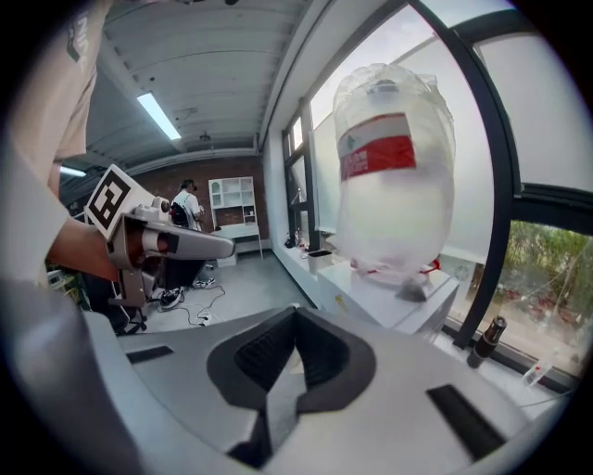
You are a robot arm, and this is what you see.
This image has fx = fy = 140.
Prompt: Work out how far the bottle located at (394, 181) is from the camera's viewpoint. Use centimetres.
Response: 18.9

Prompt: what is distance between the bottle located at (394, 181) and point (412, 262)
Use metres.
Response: 0.151

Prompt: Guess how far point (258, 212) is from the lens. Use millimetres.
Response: 3287

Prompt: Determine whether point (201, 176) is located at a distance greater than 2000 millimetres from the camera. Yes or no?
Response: yes

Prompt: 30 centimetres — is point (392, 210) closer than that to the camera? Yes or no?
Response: yes

